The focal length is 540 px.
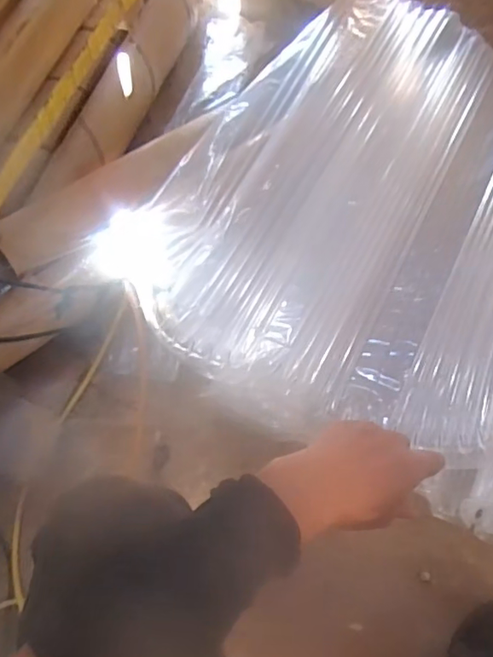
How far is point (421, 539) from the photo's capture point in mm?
778

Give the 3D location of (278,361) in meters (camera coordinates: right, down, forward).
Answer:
(0.037, 0.041, 0.611)

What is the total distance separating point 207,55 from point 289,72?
1.132ft

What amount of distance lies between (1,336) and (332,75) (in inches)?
26.49

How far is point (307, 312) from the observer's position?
2.171 ft

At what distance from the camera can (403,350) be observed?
25.40 inches

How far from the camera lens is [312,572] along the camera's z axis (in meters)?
0.778

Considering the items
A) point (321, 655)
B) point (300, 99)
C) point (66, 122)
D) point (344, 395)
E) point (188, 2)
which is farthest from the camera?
point (188, 2)

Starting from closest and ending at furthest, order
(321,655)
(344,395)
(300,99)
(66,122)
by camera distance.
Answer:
(344,395) < (321,655) < (300,99) < (66,122)

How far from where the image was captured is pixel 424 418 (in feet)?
1.928

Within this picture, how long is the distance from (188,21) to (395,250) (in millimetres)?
760

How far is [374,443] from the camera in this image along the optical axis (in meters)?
0.395

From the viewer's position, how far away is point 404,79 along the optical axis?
37.89 inches

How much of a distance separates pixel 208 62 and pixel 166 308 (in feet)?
2.385

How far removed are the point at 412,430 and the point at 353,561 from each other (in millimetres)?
312

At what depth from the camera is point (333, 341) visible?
25.54 inches

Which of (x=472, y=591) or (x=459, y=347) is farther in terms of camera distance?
(x=472, y=591)

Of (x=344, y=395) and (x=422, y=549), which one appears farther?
(x=422, y=549)

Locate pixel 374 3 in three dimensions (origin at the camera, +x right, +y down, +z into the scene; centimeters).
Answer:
(22.7, -56.1, 102.7)

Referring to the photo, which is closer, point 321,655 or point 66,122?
point 321,655

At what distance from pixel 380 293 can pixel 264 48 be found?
0.740 m

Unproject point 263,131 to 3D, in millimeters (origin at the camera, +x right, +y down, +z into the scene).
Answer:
(29, -295, 876)

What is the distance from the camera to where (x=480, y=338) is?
2.020 ft
